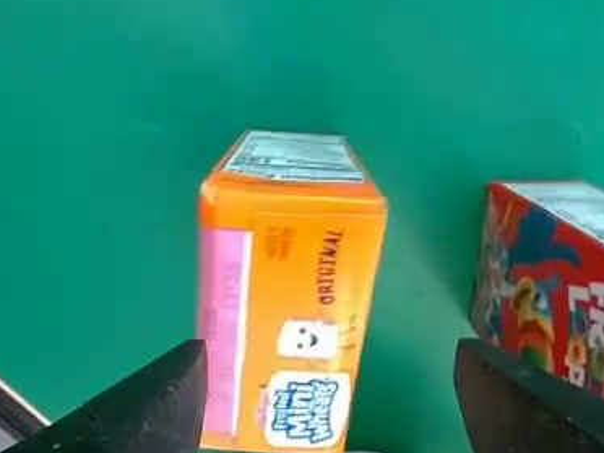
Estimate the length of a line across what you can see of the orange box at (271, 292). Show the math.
Real size ≈ 4.2 cm
Edge pixels: (198, 288), (370, 299)
Apparent size = √((370 − 198)² + (299 − 288)²) = 172 px
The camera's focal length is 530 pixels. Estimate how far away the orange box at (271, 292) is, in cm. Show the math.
Distance = focal length × real size ÷ apparent size = 530 × 4.2 ÷ 172 = 12.9 cm
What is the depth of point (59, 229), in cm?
25.4
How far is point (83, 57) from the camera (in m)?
0.224
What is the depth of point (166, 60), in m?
0.224
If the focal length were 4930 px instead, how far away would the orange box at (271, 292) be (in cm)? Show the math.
Distance = focal length × real size ÷ apparent size = 4930 × 4.2 ÷ 172 = 120.4 cm
